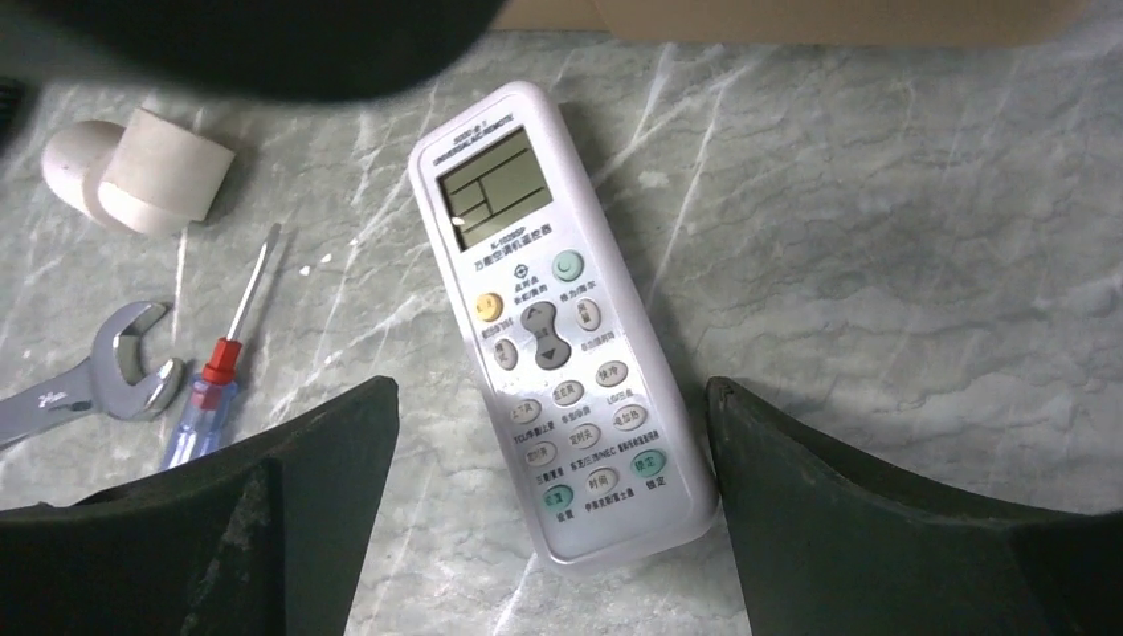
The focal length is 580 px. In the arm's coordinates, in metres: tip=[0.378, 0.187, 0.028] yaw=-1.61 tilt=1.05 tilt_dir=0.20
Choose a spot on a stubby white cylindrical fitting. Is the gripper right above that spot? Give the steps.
Stubby white cylindrical fitting: pixel (146, 174)
Where the gripper would land: (549, 387)
Error right in the picture ≈ -0.153 m
Error up in the picture ≈ 0.076 m
Picture right, in the arm's axes = (cos(yaw), sin(yaw)) = (cos(-1.61), sin(-1.61)) = (-0.039, -0.999)
Picture up, in the arm's axes = (-sin(yaw), cos(yaw)) = (0.999, -0.039)
Move = error right × picture right + error up × picture up = -0.153 × (-0.039, -0.999) + 0.076 × (0.999, -0.039) = (0.082, 0.150) m
Target = tip + move = (0.378, 0.187) + (0.082, 0.150) = (0.460, 0.337) m
Distance to move = √(0.082² + 0.150²) = 0.171 m
Lined up (within 0.02 m)? 0.171 ≥ 0.02, so no
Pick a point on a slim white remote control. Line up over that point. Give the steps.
Slim white remote control: pixel (556, 319)
Where the gripper would land: (549, 387)
Error right in the picture ≈ 0.002 m
Error up in the picture ≈ 0.017 m
Picture right, in the arm's axes = (cos(yaw), sin(yaw)) = (cos(-1.61), sin(-1.61)) = (-0.039, -0.999)
Picture up, in the arm's axes = (-sin(yaw), cos(yaw)) = (0.999, -0.039)
Move = error right × picture right + error up × picture up = 0.002 × (-0.039, -0.999) + 0.017 × (0.999, -0.039) = (0.017, -0.003) m
Target = tip + move = (0.378, 0.187) + (0.017, -0.003) = (0.395, 0.184) m
Distance to move = √(0.017² + (-0.003)²) = 0.017 m
Lined up before moving (within 0.02 m)? 0.017 < 0.02, so yes
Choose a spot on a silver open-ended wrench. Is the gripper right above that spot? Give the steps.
Silver open-ended wrench: pixel (81, 384)
Where the gripper would land: (549, 387)
Error right in the picture ≈ -0.222 m
Error up in the picture ≈ 0.002 m
Picture right, in the arm's axes = (cos(yaw), sin(yaw)) = (cos(-1.61), sin(-1.61)) = (-0.039, -0.999)
Picture up, in the arm's axes = (-sin(yaw), cos(yaw)) = (0.999, -0.039)
Move = error right × picture right + error up × picture up = -0.222 × (-0.039, -0.999) + 0.002 × (0.999, -0.039) = (0.011, 0.222) m
Target = tip + move = (0.378, 0.187) + (0.011, 0.222) = (0.389, 0.409) m
Distance to move = √(0.011² + 0.222²) = 0.222 m
Lined up (within 0.02 m)? 0.222 ≥ 0.02, so no
